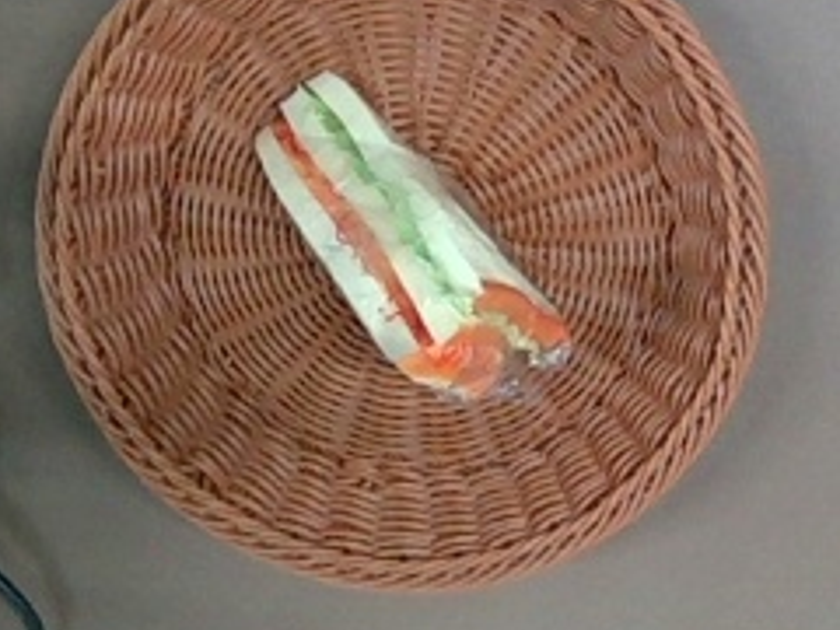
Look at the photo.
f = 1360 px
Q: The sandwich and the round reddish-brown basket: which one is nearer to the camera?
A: Looks like the sandwich.
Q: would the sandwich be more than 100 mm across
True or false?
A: False.
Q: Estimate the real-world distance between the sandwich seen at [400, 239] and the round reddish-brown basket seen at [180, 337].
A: Around 151 mm, point to point.
